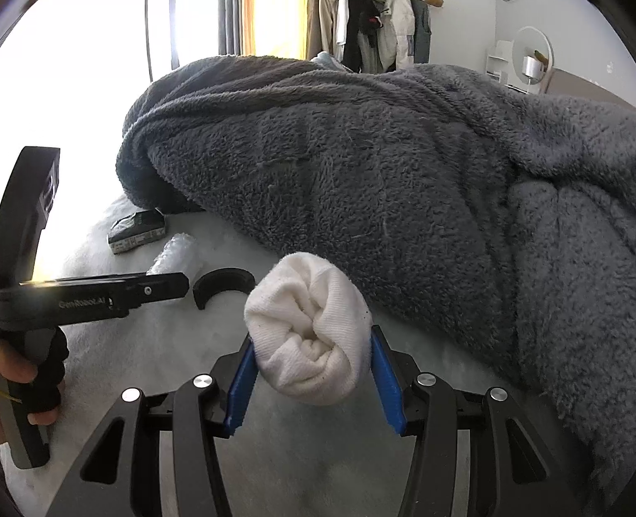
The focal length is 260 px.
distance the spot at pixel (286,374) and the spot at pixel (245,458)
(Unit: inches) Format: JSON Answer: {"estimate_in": 2.7}
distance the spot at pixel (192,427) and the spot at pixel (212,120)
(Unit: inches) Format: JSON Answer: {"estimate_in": 9.4}
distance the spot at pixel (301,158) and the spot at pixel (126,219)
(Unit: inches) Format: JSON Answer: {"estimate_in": 9.0}
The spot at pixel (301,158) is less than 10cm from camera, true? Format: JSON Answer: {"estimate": false}
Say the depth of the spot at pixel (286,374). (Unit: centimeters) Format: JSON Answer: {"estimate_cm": 9.5}
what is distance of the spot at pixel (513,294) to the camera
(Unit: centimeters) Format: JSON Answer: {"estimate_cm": 13.3}
